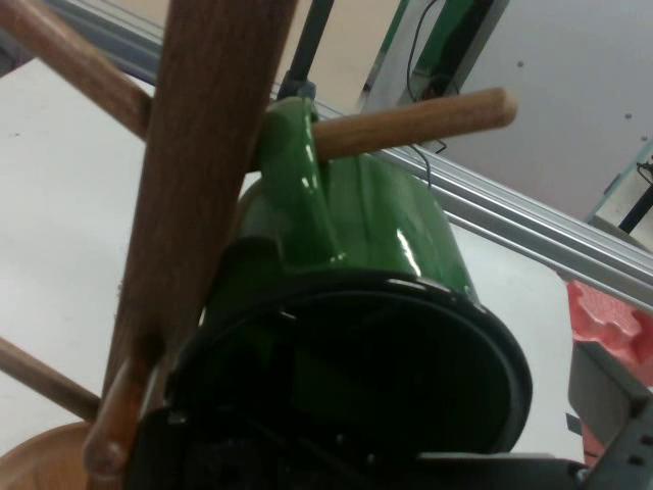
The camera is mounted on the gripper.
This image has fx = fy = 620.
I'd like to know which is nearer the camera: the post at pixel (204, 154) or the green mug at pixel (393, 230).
post
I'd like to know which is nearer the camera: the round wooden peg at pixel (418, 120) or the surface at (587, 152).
round wooden peg at pixel (418, 120)
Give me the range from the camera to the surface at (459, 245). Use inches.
25.6
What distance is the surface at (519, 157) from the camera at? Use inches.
41.0
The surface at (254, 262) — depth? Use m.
0.155
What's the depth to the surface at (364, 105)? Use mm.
1044
